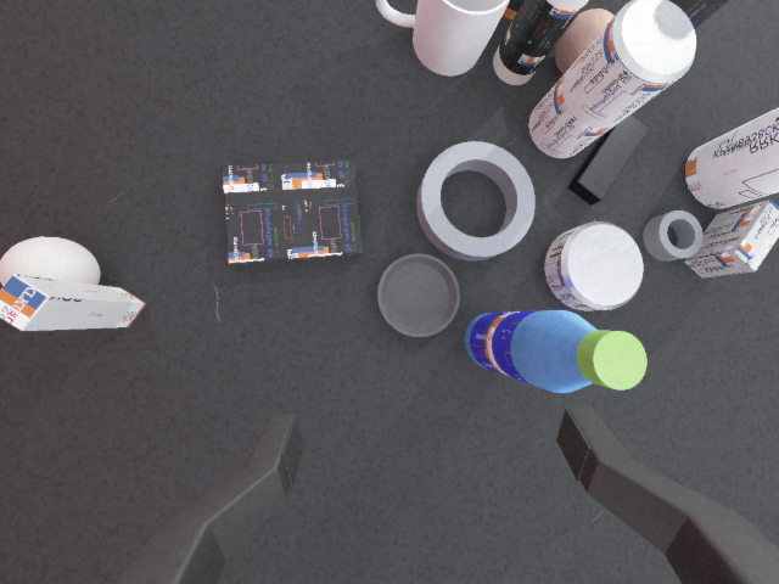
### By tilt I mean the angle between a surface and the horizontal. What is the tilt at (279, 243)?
Approximately 0°

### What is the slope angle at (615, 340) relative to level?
Approximately 1°

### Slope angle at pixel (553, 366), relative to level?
Approximately 66°

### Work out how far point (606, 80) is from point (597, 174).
Approximately 10.7 cm

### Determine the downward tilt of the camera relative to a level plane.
Approximately 82°

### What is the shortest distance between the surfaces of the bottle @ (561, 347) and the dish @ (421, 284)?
Approximately 2.0 cm

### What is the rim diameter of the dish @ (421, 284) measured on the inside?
Approximately 7.2 cm

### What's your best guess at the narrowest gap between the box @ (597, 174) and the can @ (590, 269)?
Approximately 2.8 cm

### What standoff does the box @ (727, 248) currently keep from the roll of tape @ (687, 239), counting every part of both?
Approximately 0.7 cm

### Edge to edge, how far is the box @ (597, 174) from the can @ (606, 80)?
Approximately 1.2 cm

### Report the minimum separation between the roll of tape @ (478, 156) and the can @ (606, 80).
Approximately 4.1 cm

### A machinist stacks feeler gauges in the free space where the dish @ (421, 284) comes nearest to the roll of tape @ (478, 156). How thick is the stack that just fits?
Approximately 1.2 cm

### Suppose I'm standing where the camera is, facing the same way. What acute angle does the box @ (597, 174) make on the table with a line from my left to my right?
Approximately 54°

